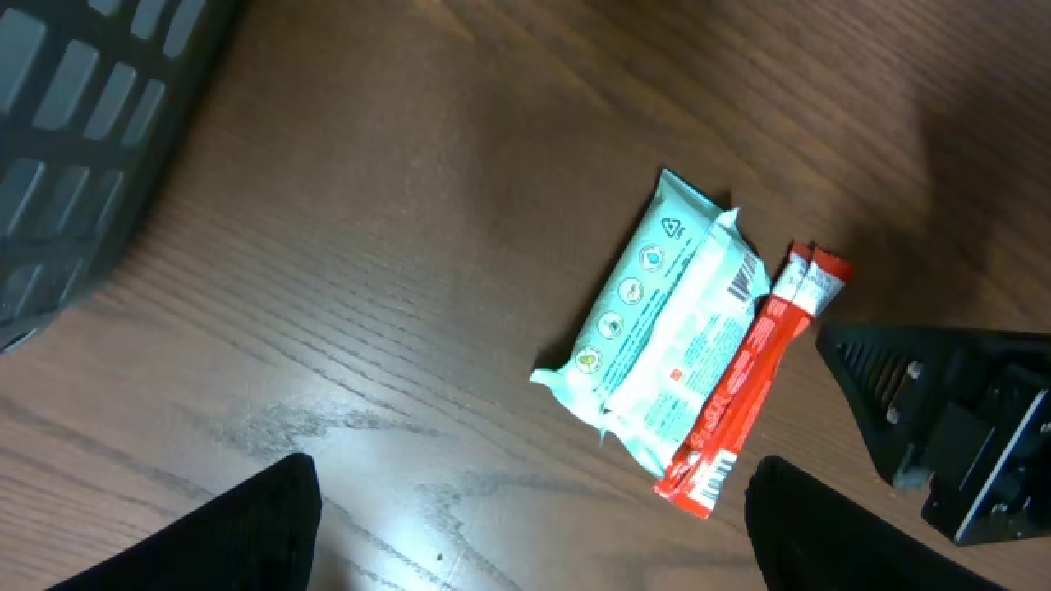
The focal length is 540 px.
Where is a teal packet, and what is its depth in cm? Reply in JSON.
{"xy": [674, 312], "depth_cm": 25.3}
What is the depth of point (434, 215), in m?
0.259
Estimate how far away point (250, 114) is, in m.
0.245
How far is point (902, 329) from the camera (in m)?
0.214
